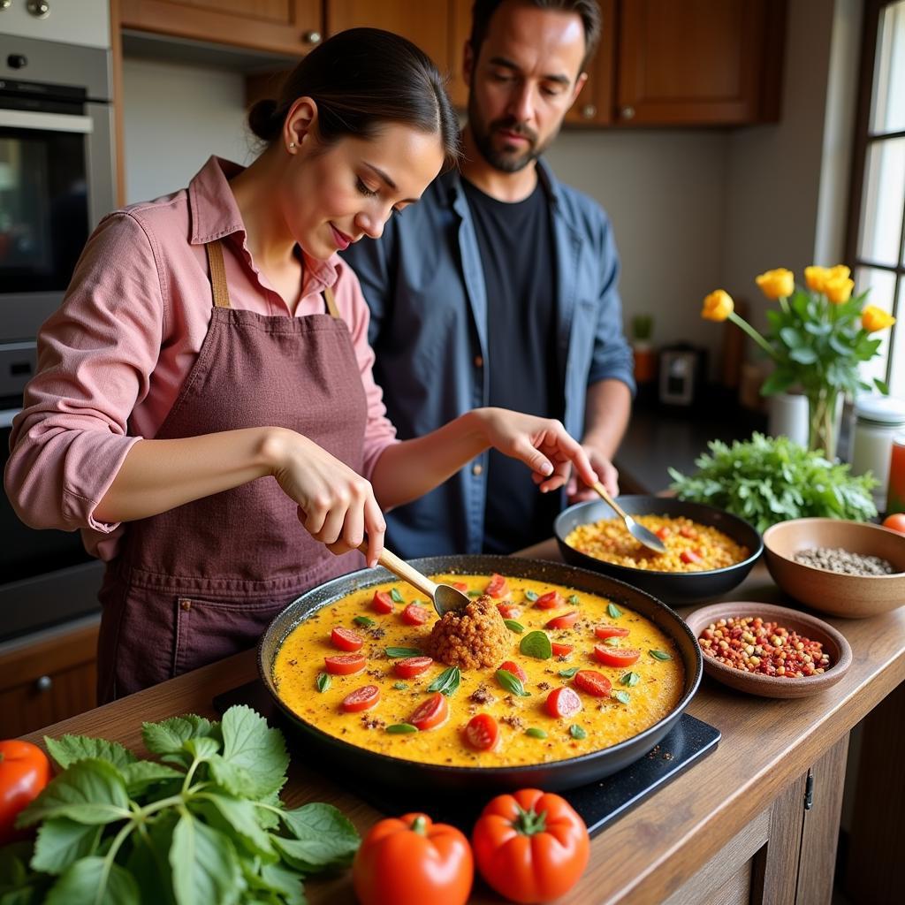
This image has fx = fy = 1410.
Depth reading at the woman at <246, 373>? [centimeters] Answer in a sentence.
The camera is 144 centimetres from the woman at <246, 373>.
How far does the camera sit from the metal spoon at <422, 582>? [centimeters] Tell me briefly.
Close to 143 centimetres.
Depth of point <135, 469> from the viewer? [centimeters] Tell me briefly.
Estimated at 128 centimetres.
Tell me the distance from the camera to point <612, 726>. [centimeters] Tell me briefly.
About 126 centimetres.
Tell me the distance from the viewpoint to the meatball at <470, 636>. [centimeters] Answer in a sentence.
It's about 135 centimetres away.
